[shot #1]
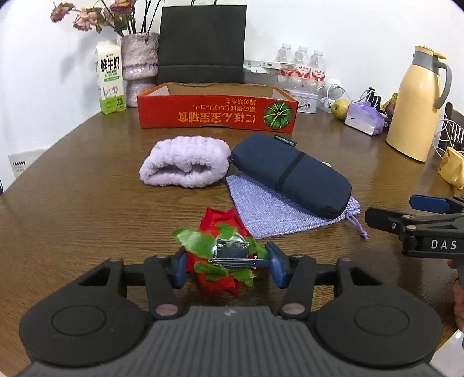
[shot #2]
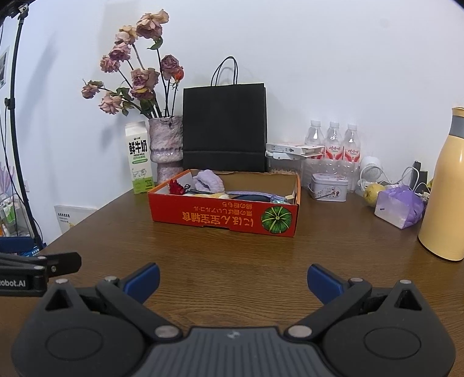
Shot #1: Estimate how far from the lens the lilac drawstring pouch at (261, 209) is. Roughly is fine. Approximately 21 cm.
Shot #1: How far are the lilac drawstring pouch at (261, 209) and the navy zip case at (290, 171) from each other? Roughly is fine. 5 cm or so.
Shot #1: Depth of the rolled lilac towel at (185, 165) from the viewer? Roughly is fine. Approximately 22 cm.
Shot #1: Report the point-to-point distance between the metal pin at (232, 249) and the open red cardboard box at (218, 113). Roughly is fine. I'd say 33 cm.
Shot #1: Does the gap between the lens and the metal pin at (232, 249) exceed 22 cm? No.
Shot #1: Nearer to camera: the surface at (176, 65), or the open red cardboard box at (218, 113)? The open red cardboard box at (218, 113) is closer to the camera.
